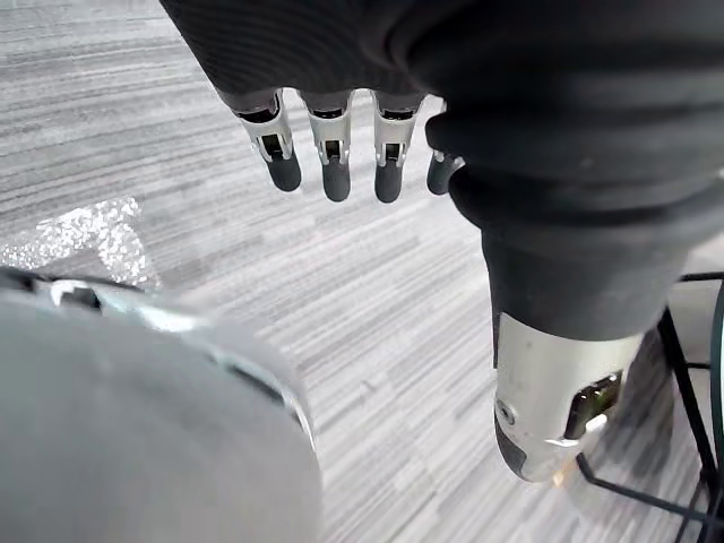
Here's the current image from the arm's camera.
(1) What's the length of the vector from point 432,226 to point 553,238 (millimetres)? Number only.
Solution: 756
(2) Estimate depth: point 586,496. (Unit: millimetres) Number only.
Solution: 1003
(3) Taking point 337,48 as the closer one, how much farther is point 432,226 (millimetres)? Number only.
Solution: 722
